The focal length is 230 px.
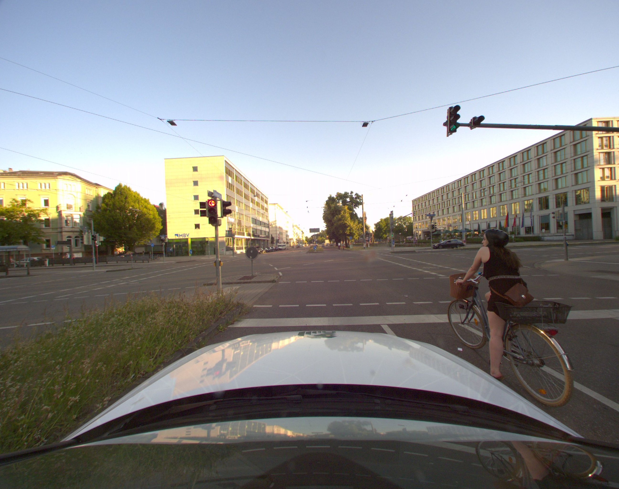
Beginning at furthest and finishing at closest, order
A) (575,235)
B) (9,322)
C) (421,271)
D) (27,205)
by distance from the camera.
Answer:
(575,235) > (27,205) > (421,271) > (9,322)

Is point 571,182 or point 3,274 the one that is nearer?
point 3,274

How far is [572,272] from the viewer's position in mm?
10607

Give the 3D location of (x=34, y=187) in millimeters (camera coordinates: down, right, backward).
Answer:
(-10337, -52130, -43267)

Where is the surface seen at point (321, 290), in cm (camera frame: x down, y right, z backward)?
(158, 26, -777)

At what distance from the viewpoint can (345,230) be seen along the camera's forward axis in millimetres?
62974

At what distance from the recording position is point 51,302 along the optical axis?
28.1 ft

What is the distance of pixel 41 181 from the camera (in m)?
43.5

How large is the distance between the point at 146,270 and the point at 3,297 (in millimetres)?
8677

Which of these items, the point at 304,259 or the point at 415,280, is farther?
the point at 304,259

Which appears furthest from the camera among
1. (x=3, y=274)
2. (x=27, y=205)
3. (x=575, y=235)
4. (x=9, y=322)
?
(x=575, y=235)

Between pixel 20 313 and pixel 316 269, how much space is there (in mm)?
11497

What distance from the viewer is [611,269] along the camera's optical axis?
10507 mm

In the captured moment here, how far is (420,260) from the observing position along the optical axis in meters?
17.3

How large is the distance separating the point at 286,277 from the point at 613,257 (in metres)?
19.8

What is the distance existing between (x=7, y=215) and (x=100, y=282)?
152ft

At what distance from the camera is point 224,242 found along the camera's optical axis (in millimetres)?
53712

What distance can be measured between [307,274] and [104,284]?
37.2ft

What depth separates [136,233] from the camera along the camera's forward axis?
47132mm

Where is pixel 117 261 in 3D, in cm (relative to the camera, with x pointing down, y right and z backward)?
(253, -2689, -3170)

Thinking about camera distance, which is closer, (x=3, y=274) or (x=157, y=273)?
(x=157, y=273)

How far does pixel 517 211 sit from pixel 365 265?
2330 inches

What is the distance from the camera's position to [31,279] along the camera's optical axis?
668 inches
